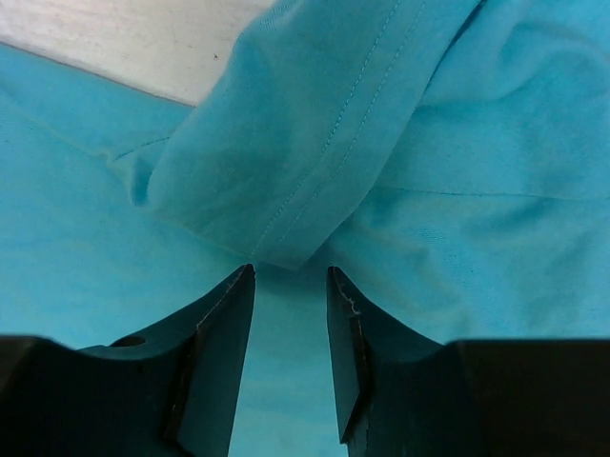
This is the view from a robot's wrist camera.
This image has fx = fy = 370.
**Is the spot at pixel x=306, y=365 located more distant from the camera compared to the spot at pixel x=240, y=113? Return JSON.**
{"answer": true}

**Estimate how far from the lens the spot at pixel x=71, y=73 is. (in centimeters) Return JSON.**
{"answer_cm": 12.7}

**In the actual world, the spot at pixel x=71, y=73 is how far from the spot at pixel x=240, y=113 in centimeters? Return JSON.**
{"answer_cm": 6.3}

**How far is the spot at pixel x=151, y=195 from me, looking through this camera in centimeters? Return JSON.**
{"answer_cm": 13.5}

